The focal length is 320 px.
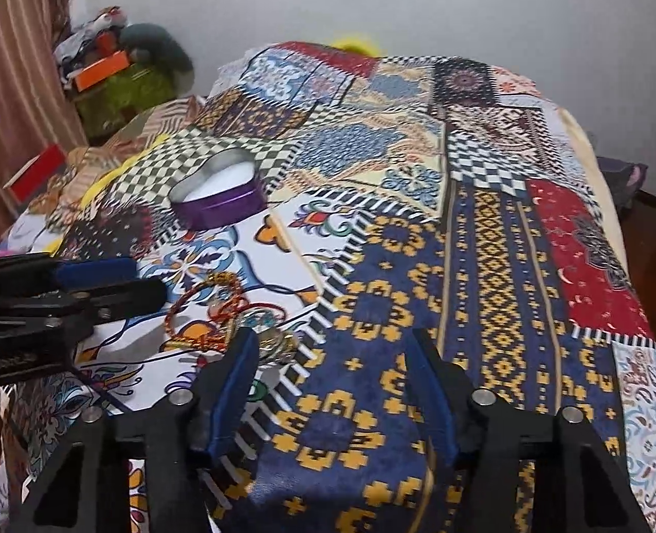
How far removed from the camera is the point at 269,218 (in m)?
0.231

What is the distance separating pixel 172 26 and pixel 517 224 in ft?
6.199

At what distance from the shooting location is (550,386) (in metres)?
0.129

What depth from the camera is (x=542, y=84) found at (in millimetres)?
1012

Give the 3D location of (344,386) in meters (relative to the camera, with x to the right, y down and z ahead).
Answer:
(0.007, 0.052, 0.131)

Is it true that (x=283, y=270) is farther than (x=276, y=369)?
Yes

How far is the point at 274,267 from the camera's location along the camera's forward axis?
0.196 meters

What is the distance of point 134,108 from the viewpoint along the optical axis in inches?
40.26

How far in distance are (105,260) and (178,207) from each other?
0.127m

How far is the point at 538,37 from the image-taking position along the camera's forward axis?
858mm

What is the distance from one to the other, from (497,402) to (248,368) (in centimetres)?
7.8

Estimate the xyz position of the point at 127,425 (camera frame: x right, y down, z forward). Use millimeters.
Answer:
(-52, 42, 64)

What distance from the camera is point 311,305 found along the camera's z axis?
17.1 centimetres

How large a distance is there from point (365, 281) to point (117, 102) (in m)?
1.646

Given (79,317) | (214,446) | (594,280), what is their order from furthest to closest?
(594,280) > (79,317) > (214,446)

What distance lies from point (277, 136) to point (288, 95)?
142 millimetres

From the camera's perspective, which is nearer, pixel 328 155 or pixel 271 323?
pixel 271 323

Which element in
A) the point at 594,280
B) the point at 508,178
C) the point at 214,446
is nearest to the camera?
the point at 214,446

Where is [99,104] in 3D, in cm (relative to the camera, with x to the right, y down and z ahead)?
(-117.5, -82.1, 116.0)

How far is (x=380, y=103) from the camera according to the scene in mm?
564

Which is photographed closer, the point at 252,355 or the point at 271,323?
the point at 252,355

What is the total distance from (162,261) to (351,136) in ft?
0.893

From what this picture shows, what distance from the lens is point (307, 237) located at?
0.216m
